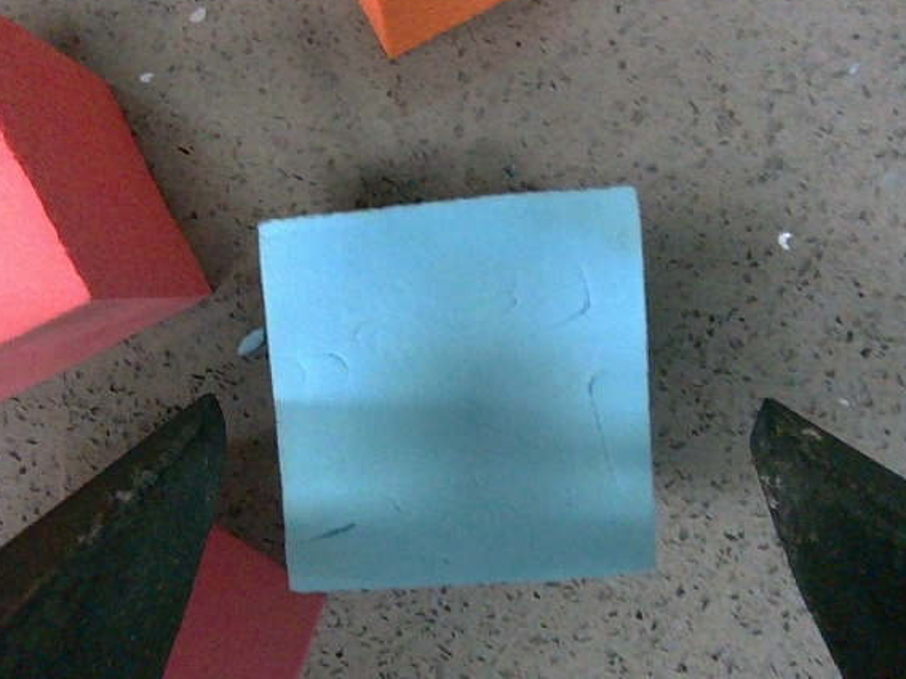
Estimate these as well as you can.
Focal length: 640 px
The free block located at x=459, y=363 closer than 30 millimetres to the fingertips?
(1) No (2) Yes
(2)
